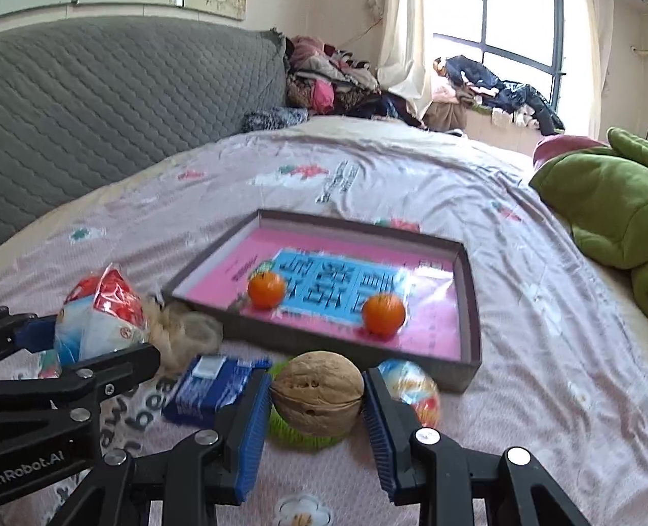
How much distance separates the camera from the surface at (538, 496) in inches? Close to 1.7 inches.
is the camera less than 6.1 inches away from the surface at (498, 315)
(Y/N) N
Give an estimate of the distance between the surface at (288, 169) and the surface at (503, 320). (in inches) I get 21.7 inches.
